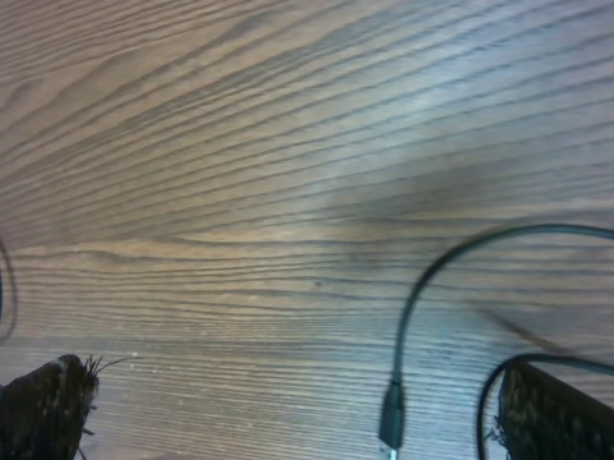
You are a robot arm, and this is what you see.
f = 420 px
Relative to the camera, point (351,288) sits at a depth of 24 centimetres.
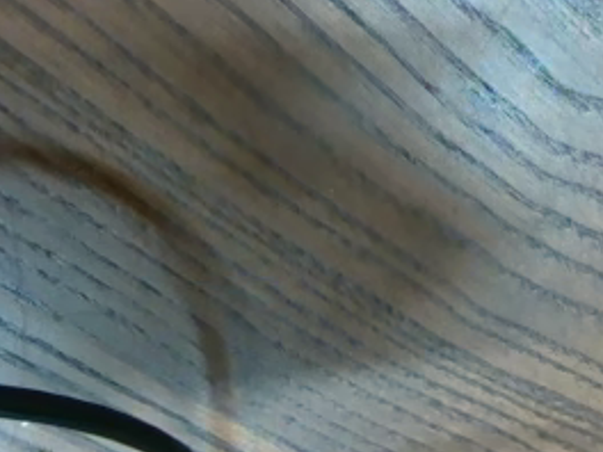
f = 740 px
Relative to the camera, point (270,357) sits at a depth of 16 centimetres.
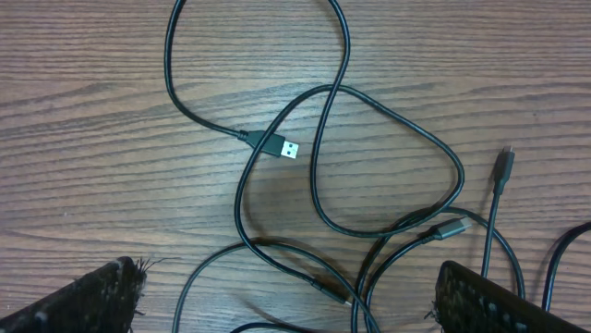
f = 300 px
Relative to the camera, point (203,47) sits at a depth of 24 centimetres.
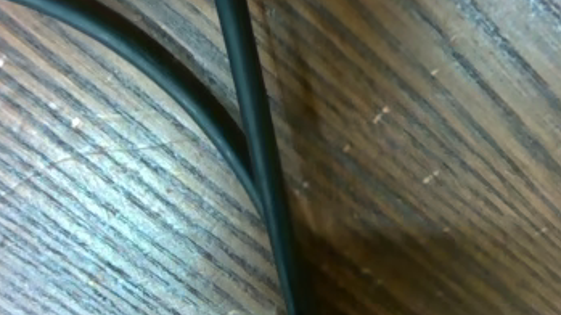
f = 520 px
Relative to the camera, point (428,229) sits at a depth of 8 centimetres.
